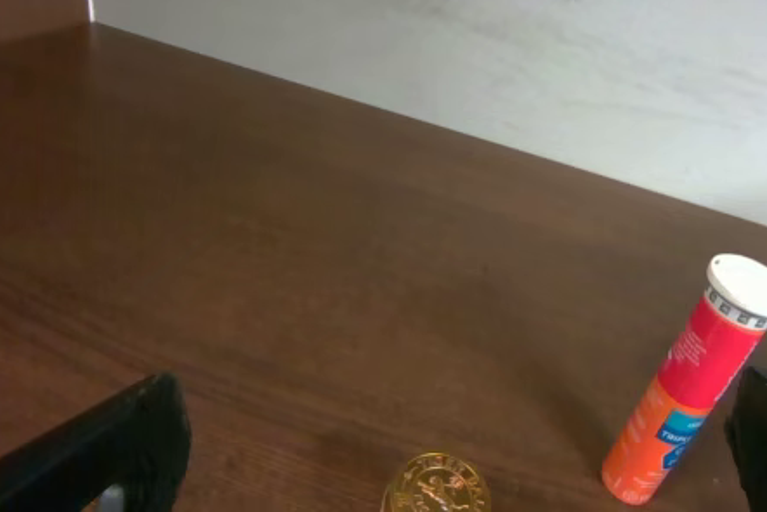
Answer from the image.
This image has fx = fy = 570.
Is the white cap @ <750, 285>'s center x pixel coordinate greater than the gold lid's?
Yes.
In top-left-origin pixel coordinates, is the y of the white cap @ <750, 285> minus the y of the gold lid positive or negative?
Negative.
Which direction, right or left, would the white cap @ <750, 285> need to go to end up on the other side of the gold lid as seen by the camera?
Left.
